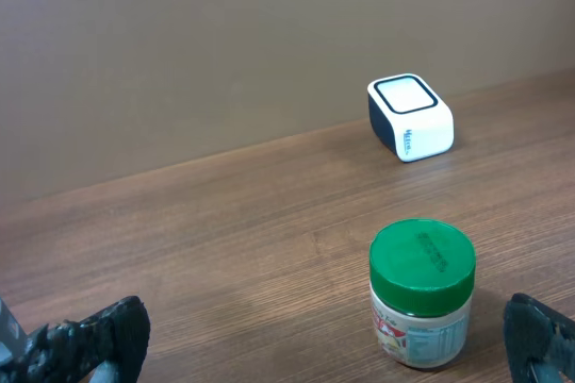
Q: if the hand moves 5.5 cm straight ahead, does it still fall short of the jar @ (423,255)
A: Yes.
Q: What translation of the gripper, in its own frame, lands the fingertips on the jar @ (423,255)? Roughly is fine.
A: Right 6 cm / down 6 cm / forward 10 cm.
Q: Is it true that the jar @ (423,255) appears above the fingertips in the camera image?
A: Yes.
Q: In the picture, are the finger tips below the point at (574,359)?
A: No.
